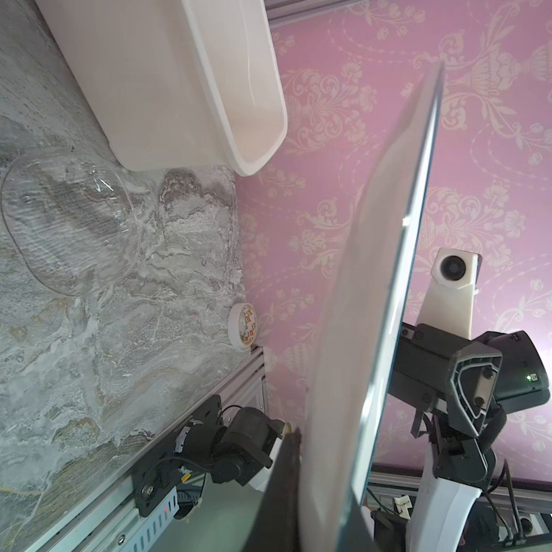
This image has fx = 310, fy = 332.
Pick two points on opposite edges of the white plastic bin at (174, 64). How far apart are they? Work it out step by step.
True size ~ 27.1 cm
Opposite edges: (80, 87), (281, 87)
Apparent size = 281 - 80 = 201 px
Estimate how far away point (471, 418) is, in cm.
22.9
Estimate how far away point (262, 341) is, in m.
0.805
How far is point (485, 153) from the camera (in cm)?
63.1
